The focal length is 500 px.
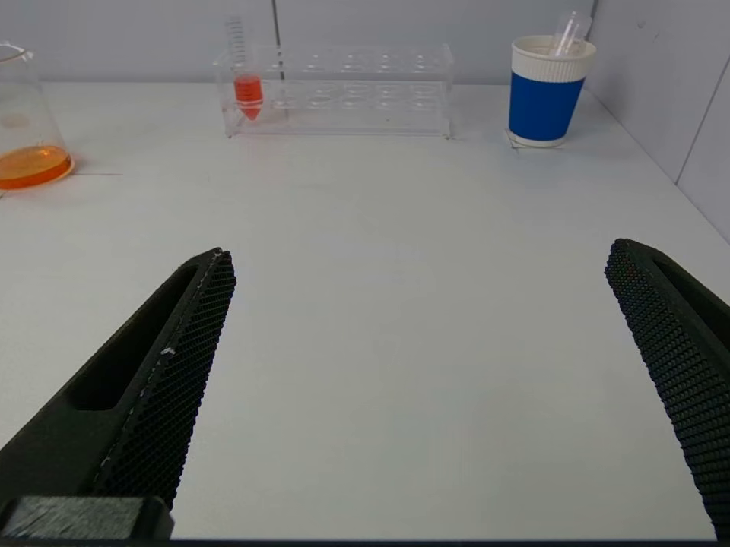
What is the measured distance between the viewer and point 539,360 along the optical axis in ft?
0.91

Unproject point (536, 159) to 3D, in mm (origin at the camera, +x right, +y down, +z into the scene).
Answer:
(167, -111, 476)

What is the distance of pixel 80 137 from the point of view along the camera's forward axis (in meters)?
0.53

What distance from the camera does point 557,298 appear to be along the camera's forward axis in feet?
1.05

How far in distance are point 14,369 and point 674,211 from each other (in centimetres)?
48.1

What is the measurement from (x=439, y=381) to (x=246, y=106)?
379 millimetres

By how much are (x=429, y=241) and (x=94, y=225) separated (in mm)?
263

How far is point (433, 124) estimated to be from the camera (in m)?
0.53

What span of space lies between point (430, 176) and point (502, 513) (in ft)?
1.01

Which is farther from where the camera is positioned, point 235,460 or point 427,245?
point 427,245

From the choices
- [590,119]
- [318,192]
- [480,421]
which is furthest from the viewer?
[590,119]

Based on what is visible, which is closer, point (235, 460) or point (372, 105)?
point (235, 460)

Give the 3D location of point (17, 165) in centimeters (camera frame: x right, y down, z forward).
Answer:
(-29.7, -9.2, 43.3)

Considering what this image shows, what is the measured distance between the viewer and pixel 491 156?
48.3 centimetres

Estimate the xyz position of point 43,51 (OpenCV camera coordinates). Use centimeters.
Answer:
(-42.4, -29.4, 66.8)

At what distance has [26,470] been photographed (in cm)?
6.8

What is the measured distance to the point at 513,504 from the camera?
0.21 metres

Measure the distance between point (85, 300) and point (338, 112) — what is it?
33.5 centimetres

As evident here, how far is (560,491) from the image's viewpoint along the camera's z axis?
217 millimetres

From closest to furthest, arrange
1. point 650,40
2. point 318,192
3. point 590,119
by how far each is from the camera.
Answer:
point 318,192 < point 650,40 < point 590,119

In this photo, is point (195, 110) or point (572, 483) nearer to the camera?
point (572, 483)

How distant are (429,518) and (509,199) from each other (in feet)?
0.93

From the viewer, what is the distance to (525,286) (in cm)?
32.9
